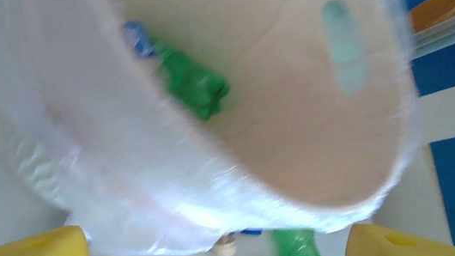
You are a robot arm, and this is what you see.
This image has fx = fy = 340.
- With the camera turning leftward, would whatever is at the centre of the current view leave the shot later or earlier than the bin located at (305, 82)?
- later
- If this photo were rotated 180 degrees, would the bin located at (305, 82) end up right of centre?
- no
